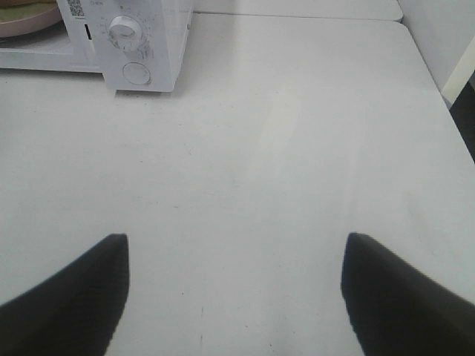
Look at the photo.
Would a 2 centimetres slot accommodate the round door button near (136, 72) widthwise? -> no
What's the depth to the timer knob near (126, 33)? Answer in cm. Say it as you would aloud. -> forty-three centimetres
